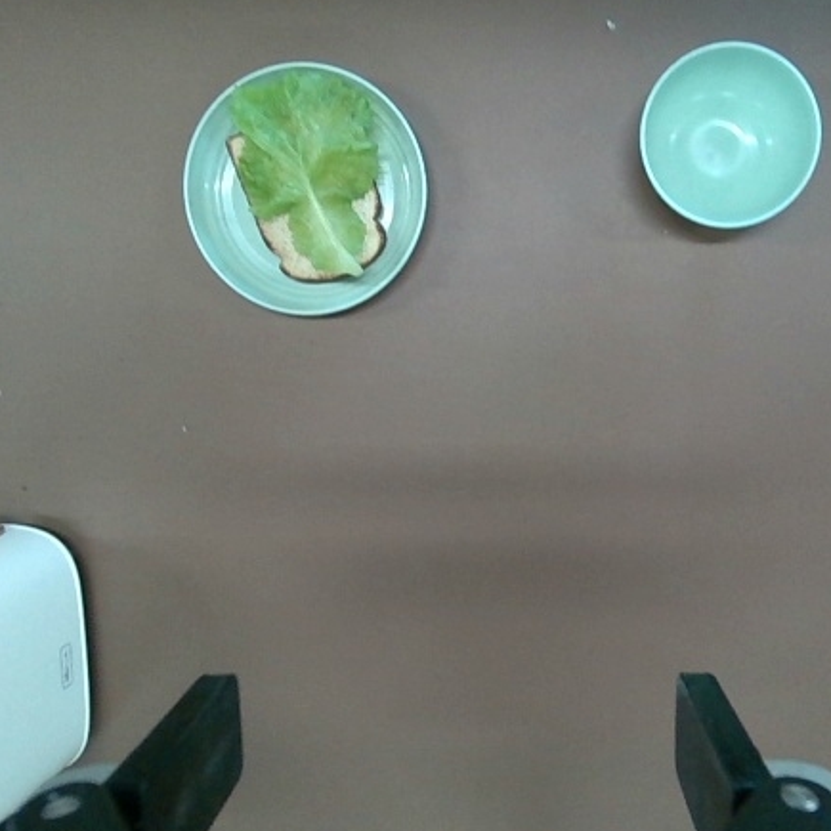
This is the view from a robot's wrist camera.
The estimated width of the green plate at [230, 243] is eight inches.
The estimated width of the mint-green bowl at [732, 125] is five inches.
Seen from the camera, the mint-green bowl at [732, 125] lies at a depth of twenty-three inches.
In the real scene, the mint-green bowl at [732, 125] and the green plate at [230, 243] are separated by seventeen inches, point to point.
